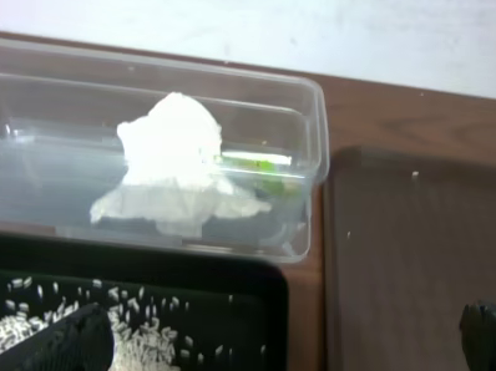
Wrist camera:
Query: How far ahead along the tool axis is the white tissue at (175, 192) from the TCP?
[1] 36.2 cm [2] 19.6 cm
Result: [2]
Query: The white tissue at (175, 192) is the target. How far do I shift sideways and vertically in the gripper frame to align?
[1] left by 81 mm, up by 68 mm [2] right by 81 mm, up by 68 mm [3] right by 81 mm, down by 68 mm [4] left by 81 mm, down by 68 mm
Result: [4]
